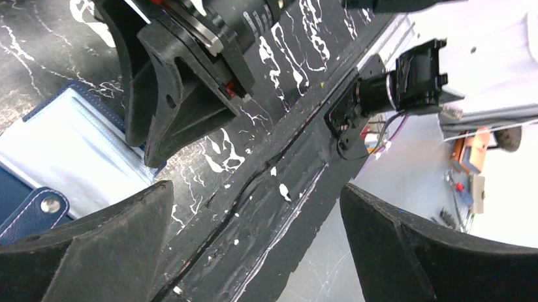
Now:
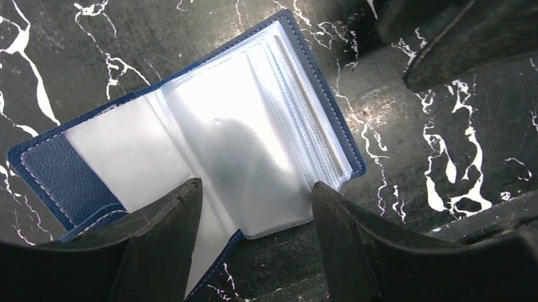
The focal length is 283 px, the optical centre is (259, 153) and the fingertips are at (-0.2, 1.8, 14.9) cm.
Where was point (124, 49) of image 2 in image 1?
out of view
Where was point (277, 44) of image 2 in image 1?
[76, 101]
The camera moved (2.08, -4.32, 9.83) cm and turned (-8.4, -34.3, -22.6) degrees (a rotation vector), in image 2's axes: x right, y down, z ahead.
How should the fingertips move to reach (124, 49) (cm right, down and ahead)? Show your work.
Match in image 1: out of view, so can't triangulate
Estimated depth ~ 15.5 cm
Right of the camera = (x - centre x) * depth / focal length = (124 - 259) * 15.5 / 283 = -7.4 cm
Down from the camera = (y - centre y) * depth / focal length = (49 - 153) * 15.5 / 283 = -5.7 cm
Offset = (right, down, depth) - fingertips = (-7.4, -5.7, 15.5) - (-0.2, 1.8, 14.9) = (-7.2, -7.5, 0.6) cm
Between the fingers? no
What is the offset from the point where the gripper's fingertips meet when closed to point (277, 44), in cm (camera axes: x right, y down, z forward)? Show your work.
Match in image 1: (76, 101)
Lens distortion: small, but there's too little parallax to triangulate reliably
Estimated depth ~ 14.4 cm
Right of the camera = (x - centre x) * depth / focal length = (277 - 259) * 14.4 / 283 = 0.9 cm
Down from the camera = (y - centre y) * depth / focal length = (44 - 153) * 14.4 / 283 = -5.5 cm
Offset = (right, down, depth) - fingertips = (0.9, -5.5, 14.4) - (-0.2, 1.8, 14.9) = (1.1, -7.3, -0.5) cm
Between the fingers? no
